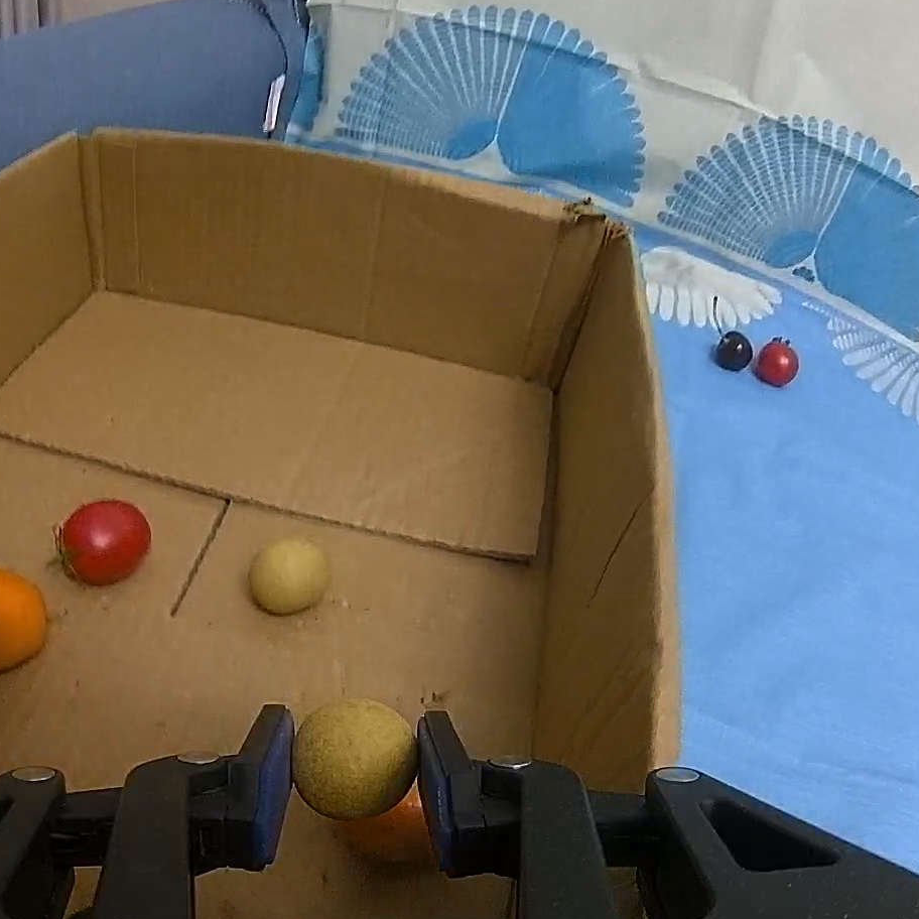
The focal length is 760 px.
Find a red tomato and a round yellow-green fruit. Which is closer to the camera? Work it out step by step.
Red tomato: pixel (103, 541), depth: about 26.4 cm
Round yellow-green fruit: pixel (355, 759), depth: about 13.1 cm
Compare the depths: 13.1 < 26.4
Answer: round yellow-green fruit
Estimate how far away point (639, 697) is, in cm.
15.2
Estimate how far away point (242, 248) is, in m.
0.368
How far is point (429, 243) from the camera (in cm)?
34.3
